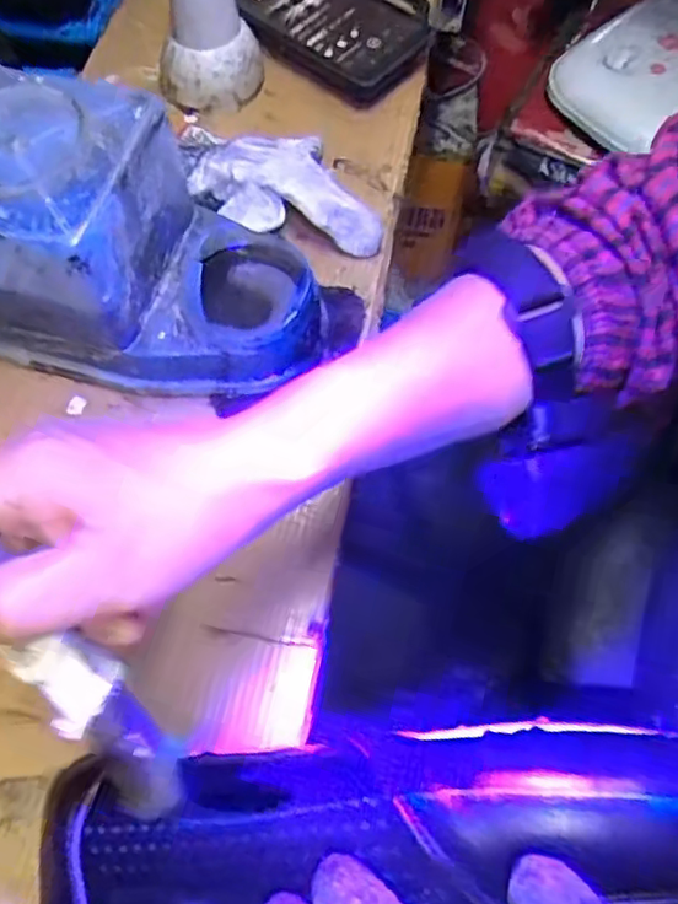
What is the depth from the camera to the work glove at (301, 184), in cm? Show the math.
Edges: (184, 165), (377, 216)
Real size parallel to the image plane ≈ 11.9 cm
Apparent size = √((377 − 184)² + (216 − 165)²) = 200 px
Focal length ≈ 740 px
Depth = focal length × real size ÷ apparent size = 740 × 11.9 ÷ 200 = 44.0 cm
